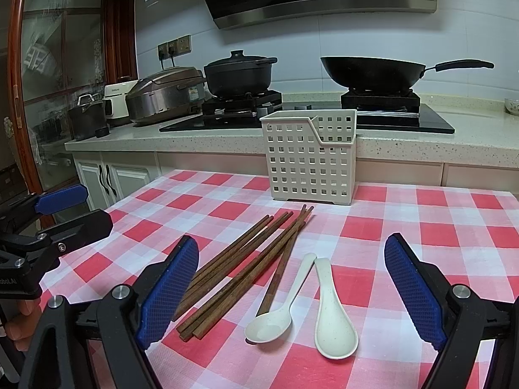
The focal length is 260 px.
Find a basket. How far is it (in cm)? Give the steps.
Position in the image: (310, 147)
Opposite edges: (266, 156), (355, 157)
Apparent size = √((355 − 266)² + (157 − 156)²) = 89 px
Physical size ≈ 14.6 cm
Depth = focal length × physical size ÷ apparent size = 260 × 14.6 ÷ 89 = 42.7 cm
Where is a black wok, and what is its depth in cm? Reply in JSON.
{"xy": [354, 73], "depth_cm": 60.0}
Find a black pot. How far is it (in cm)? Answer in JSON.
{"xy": [238, 74], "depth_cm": 74.6}
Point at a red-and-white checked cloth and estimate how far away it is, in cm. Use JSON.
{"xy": [226, 386], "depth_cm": 14.8}
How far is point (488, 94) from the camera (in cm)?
79.2
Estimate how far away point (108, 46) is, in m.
1.183
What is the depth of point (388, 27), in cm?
85.5
